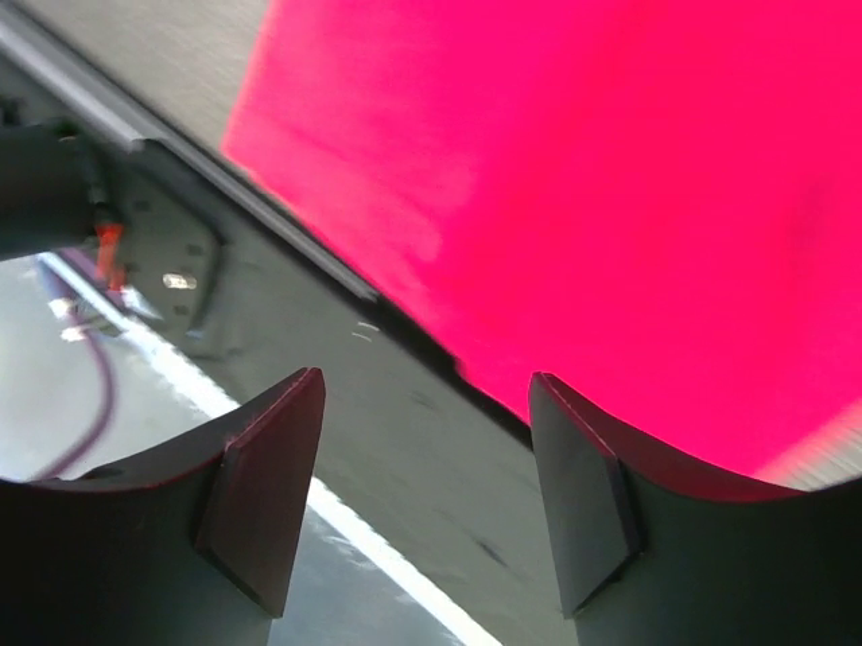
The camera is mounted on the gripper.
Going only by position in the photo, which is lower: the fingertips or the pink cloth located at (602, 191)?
the fingertips

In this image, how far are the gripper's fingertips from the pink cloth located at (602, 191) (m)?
0.085

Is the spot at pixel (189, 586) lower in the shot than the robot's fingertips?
yes

